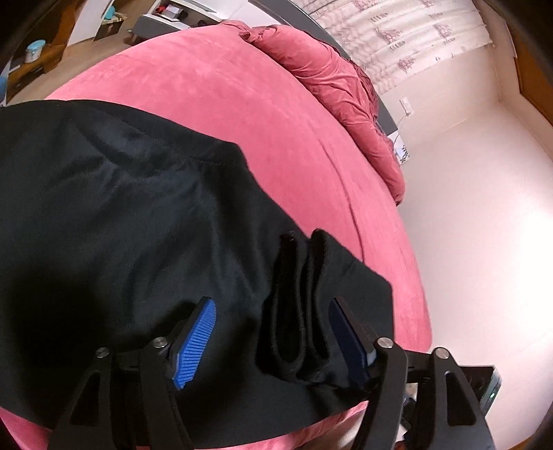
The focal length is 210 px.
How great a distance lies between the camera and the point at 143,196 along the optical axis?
14.0 cm

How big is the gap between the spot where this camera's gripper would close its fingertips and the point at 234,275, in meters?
0.049

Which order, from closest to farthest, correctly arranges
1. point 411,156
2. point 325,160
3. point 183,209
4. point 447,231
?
point 183,209 < point 325,160 < point 447,231 < point 411,156

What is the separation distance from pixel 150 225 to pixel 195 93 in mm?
245

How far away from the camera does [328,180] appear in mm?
443

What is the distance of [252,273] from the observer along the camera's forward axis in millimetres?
175

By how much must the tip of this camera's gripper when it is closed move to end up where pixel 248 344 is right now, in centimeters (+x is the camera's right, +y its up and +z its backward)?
(-1.9, -4.4, -2.0)

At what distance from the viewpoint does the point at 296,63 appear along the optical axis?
789 millimetres

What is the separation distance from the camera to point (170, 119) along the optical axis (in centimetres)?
20.5

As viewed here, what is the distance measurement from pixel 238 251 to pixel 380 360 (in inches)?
5.32

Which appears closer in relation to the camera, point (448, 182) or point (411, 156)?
point (448, 182)

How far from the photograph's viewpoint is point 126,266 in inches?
4.52

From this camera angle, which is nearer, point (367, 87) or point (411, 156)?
point (367, 87)

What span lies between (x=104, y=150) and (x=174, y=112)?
129 millimetres

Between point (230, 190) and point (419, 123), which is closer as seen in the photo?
point (230, 190)

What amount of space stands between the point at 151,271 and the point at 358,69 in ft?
7.067

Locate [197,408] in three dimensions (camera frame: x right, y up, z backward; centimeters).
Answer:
(-5.0, -11.0, -10.3)

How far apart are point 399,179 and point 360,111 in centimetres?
70.5

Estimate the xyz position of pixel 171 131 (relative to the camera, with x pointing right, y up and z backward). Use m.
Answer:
(-0.097, 0.107, -0.168)

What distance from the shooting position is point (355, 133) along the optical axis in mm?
1128

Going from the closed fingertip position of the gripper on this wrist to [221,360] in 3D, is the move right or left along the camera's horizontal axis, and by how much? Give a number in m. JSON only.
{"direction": "left", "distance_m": 0.037}

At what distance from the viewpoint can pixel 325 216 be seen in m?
0.347

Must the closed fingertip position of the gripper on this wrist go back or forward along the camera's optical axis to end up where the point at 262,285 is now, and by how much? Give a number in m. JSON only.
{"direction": "forward", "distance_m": 0.046}

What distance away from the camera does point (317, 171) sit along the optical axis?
411 mm

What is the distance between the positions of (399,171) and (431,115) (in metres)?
1.437

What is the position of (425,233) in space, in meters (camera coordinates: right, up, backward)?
(1.733, 0.108, -1.967)

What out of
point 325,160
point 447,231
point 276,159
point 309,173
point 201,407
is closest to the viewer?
point 201,407
